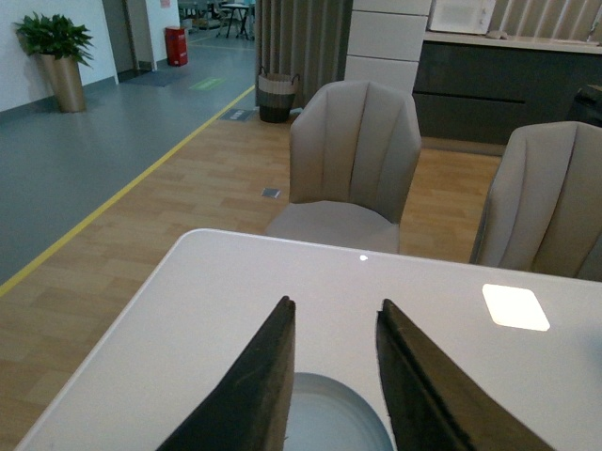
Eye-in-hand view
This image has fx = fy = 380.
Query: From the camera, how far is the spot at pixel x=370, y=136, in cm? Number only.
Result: 114
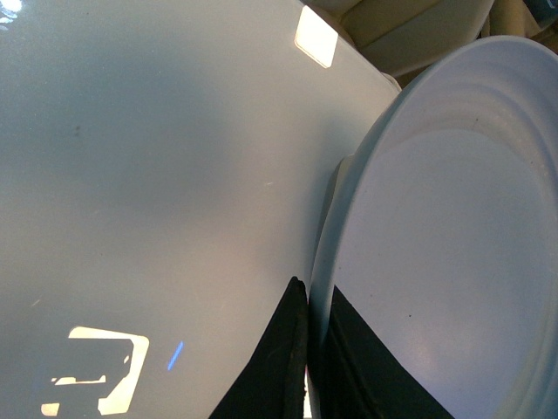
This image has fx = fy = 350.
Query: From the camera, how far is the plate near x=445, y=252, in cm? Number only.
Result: 14
